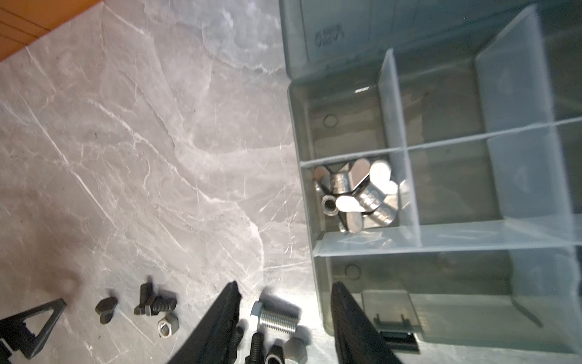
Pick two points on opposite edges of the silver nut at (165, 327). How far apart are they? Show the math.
True span ≈ 3.0 cm
Edges: (159, 333), (177, 318)
Span in pixels = √((177 - 159)² + (333 - 318)²) = 23 px
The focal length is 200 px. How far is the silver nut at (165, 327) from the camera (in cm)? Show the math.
Distance from the camera = focal length × true span / span in pixels = 200 × 3.0 / 23 = 26.1 cm
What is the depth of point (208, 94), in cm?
25.0
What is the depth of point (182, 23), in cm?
26.0
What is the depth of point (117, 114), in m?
0.302
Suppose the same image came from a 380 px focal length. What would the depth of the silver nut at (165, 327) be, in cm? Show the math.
Distance from the camera = focal length × true span / span in pixels = 380 × 3.0 / 23 = 49.6 cm
